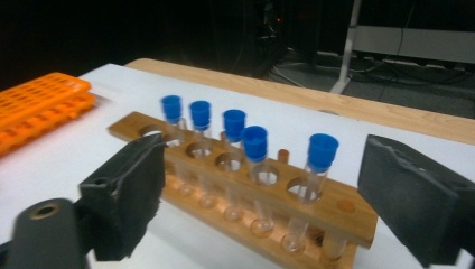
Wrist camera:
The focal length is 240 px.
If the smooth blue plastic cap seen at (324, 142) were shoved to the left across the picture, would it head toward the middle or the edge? the middle
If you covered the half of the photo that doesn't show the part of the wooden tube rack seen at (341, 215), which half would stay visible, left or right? right
